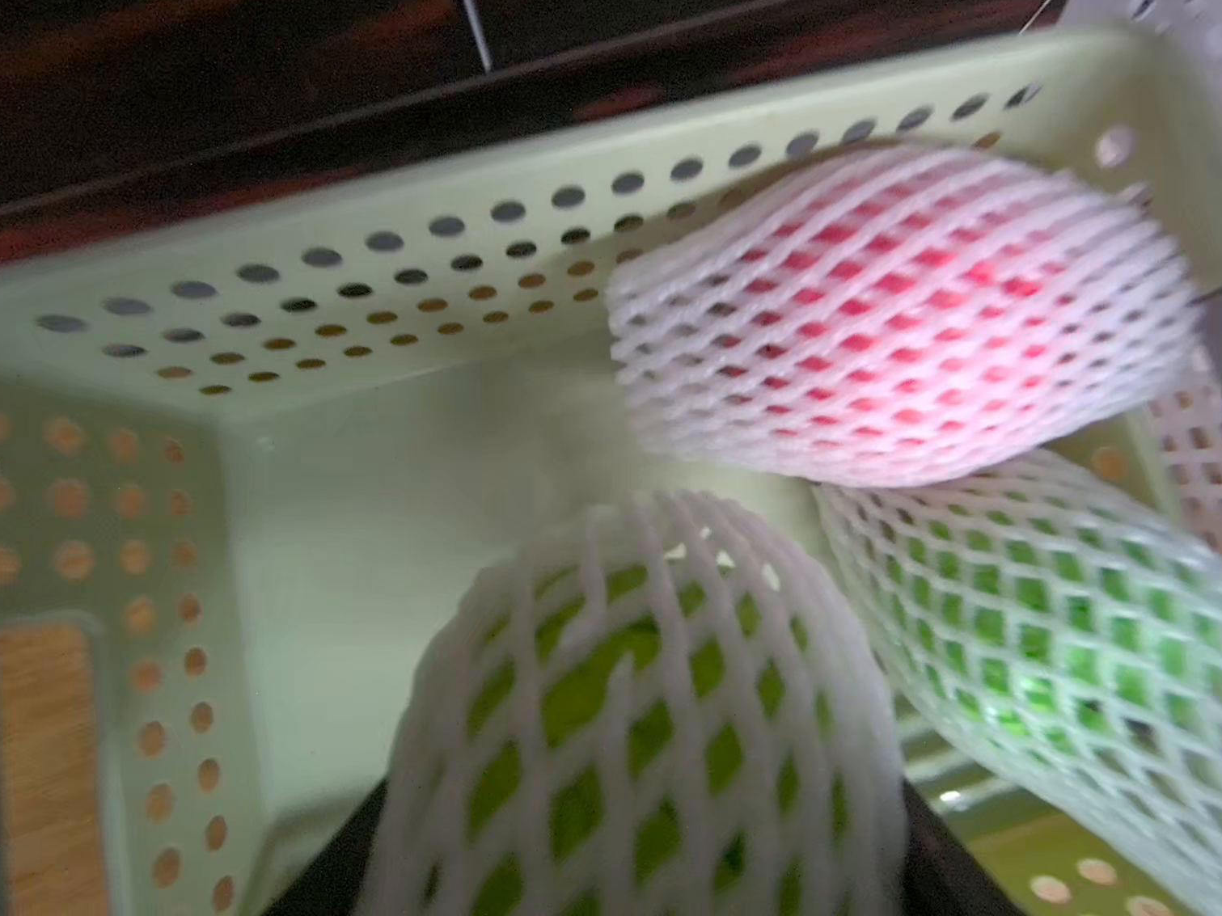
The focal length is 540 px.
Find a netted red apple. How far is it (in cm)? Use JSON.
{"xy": [894, 316], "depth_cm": 11.4}
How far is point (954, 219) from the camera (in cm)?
11.4
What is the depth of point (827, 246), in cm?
11.7
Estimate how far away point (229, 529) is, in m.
0.172
